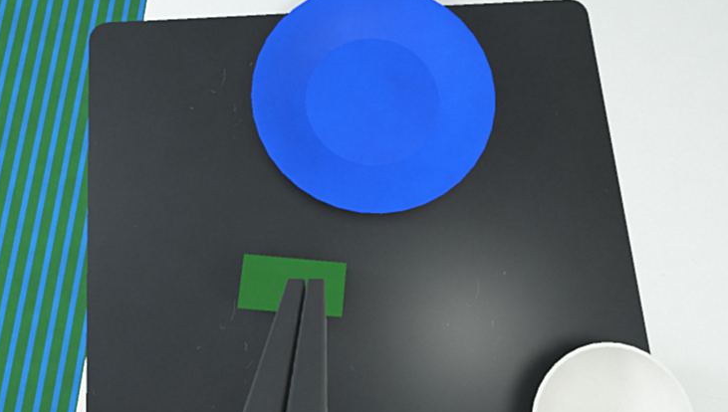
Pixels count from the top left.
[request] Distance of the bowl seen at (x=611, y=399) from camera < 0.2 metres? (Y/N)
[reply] N
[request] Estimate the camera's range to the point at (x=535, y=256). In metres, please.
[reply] Approximately 0.467 metres
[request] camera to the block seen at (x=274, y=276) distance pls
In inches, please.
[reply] Approximately 15.4 inches
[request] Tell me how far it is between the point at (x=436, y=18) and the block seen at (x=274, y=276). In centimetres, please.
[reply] Approximately 28.3 centimetres
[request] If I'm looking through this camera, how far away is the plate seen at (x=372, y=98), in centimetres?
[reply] Approximately 48.0 centimetres
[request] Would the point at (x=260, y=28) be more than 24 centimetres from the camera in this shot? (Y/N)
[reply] Y
